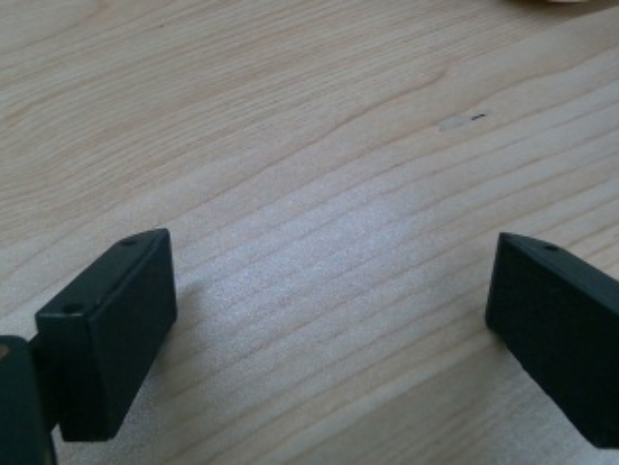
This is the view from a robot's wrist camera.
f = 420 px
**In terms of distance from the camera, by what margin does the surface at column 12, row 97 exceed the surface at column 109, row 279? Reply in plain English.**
Subtracting the depth of the surface at column 109, row 279 from that of the surface at column 12, row 97 gives 6.4cm.

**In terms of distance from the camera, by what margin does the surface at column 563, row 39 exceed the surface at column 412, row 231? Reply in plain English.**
Subtracting the depth of the surface at column 412, row 231 from that of the surface at column 563, row 39 gives 4.0cm.

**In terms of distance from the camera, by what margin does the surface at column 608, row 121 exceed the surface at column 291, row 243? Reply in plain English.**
Subtracting the depth of the surface at column 291, row 243 from that of the surface at column 608, row 121 gives 2.5cm.

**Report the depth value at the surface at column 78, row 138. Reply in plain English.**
The distance between the lens and the surface at column 78, row 138 is 12.7cm.

